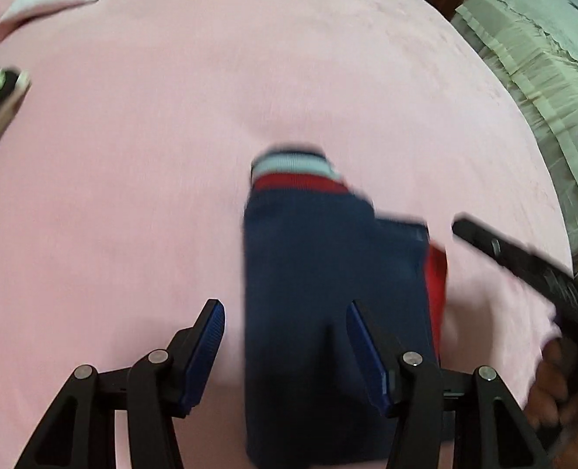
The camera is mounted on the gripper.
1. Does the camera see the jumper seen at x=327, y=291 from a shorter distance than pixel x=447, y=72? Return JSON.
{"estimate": true}
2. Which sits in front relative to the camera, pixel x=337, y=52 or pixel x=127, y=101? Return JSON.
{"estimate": "pixel x=127, y=101"}
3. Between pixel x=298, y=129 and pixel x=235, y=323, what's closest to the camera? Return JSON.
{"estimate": "pixel x=235, y=323"}
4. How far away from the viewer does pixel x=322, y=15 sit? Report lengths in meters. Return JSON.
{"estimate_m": 0.363}
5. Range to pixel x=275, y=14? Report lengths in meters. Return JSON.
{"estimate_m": 0.335}
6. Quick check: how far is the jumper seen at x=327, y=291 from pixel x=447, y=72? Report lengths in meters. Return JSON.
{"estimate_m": 0.500}
